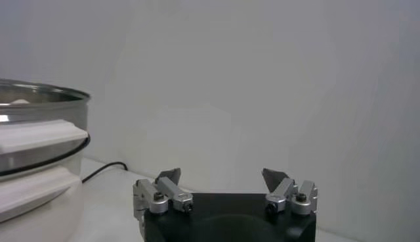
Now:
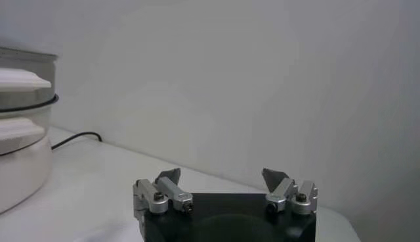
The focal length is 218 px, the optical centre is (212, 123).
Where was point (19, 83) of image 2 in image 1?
[59, 139]
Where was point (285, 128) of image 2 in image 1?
[322, 157]
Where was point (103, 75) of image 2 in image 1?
[129, 105]
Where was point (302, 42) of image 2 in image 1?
[338, 67]
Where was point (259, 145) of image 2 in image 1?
[293, 175]
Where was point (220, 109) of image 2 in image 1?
[250, 138]
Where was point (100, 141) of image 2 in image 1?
[126, 169]
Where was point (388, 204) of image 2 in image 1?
out of view
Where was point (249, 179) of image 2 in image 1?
hidden
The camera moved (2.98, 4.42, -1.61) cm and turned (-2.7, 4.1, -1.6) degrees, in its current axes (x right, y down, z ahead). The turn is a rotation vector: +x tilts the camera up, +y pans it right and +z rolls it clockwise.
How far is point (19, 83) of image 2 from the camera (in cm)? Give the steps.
Same point in image 1: (59, 139)
Lens distortion: small
Without the rotation = (59, 139) rotated by (2.7, -4.1, 1.6) degrees = (35, 125)
Parallax in y = 125 - 83 = 42 px
Pixels from centre = 125 - 123 = 2 px
Depth = (focal length * move down - pixels from centre * move ahead) / parallax = (218 * 4.42 - 2 * (-1.61)) / 42 = (963.56 - (-3.22)) / 42 = 966.78 / 42 = 23.0 cm
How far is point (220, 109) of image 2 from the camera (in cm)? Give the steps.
Same point in image 1: (250, 138)
Lens distortion: small
Without the rotation = (250, 138) rotated by (2.7, -4.1, 1.6) degrees = (234, 128)
Parallax in y = 128 - 109 = 19 px
Pixels from centre = 128 - 123 = 5 px
Depth = (focal length * move down - pixels from centre * move ahead) / parallax = (218 * 4.42 - 5 * (-1.61)) / 19 = (963.56 - (-8.05)) / 19 = 971.61 / 19 = 51.1 cm
